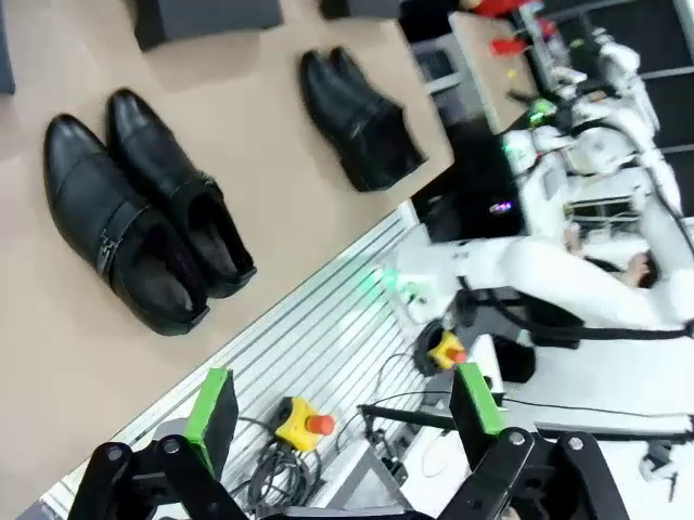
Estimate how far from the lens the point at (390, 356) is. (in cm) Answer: 94.5 cm.
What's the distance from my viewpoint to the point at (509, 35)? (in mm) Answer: 2185 mm.
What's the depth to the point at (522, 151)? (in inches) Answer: 69.7 in.
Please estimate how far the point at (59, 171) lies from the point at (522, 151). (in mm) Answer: 1928 mm.
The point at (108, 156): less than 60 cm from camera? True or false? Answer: True.
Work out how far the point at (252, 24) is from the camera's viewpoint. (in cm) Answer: 47.7 cm.
